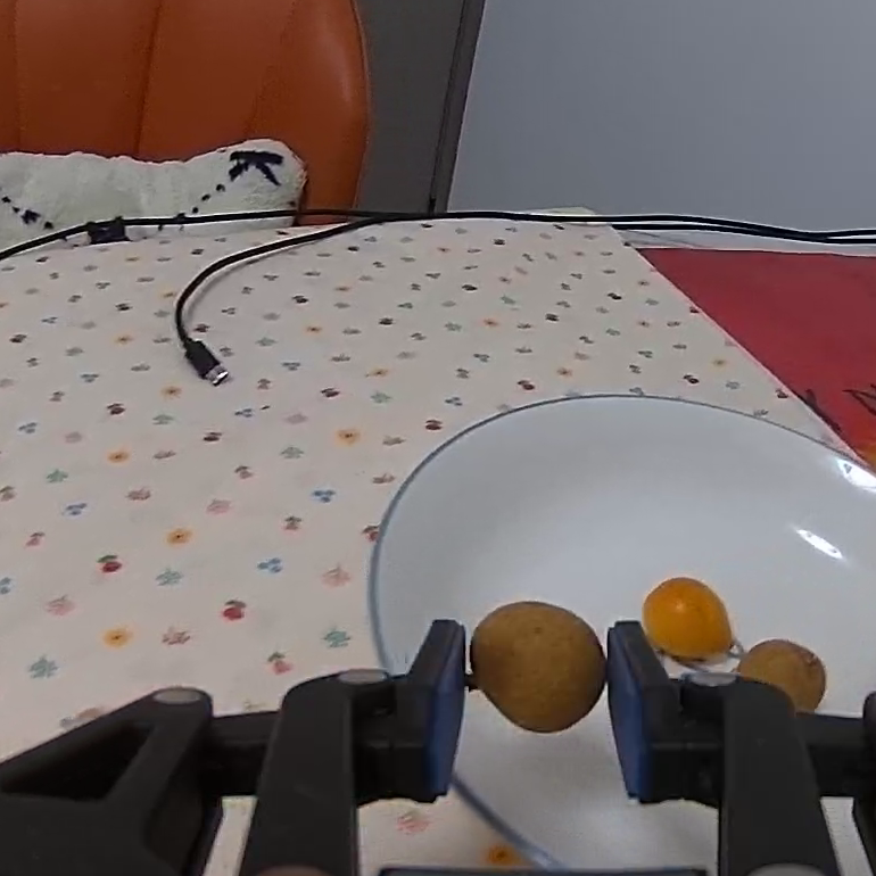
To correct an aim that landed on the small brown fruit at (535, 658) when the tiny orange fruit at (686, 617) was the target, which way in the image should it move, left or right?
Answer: Right.
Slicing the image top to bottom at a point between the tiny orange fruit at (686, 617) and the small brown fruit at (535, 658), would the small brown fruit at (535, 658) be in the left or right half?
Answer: Left.
